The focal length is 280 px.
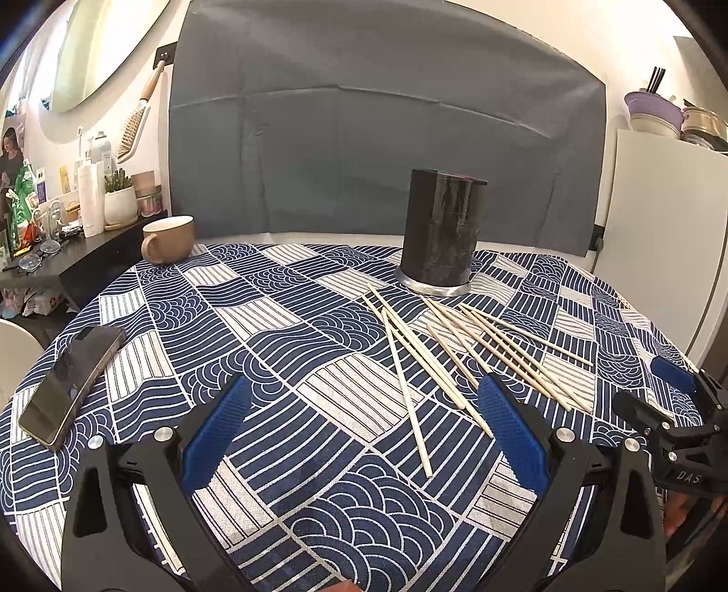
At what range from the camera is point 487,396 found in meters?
0.103

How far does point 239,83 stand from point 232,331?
0.505 metres

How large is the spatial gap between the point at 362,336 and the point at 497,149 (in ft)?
1.819

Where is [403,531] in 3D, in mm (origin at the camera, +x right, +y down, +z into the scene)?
(22, 128, 112)

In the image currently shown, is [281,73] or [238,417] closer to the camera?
[238,417]

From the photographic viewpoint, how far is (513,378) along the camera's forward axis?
232 mm

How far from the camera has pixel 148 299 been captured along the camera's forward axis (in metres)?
0.290

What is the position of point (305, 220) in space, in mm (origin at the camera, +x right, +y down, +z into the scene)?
(-123, -160, 569)

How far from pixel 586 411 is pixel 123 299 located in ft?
1.850

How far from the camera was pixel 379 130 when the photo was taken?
1.625ft

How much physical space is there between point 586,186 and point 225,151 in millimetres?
960

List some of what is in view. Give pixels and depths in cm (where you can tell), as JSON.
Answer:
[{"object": "dark phone", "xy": [71, 387]}, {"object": "tall black cylindrical holder", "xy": [439, 232], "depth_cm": 34.8}, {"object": "cluttered dark shelf", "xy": [68, 227]}, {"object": "blue-and-white patterned tablecloth", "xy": [282, 346], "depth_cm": 25.1}, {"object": "grey sheet", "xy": [387, 136], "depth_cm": 50.4}, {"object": "beige mug", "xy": [167, 239], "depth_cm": 37.2}]

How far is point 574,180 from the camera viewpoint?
58.3 cm

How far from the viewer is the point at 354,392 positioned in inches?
8.26

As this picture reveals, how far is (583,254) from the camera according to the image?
69.9cm

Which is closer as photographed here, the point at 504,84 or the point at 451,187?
the point at 451,187

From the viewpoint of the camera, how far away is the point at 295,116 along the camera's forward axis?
18.15 inches
